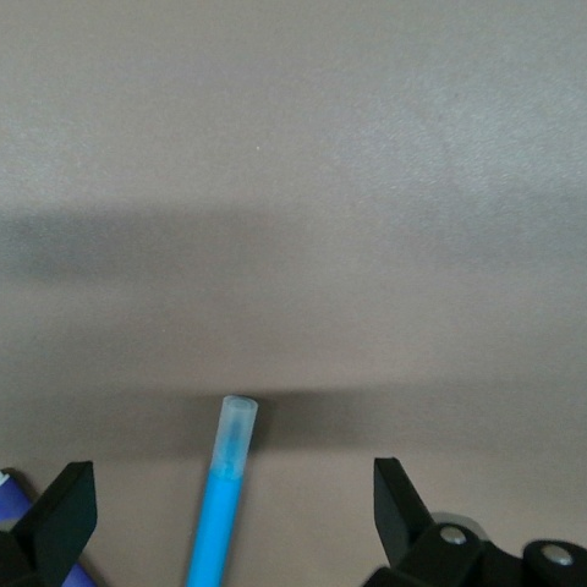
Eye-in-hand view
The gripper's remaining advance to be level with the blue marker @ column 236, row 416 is 0.044 meters.
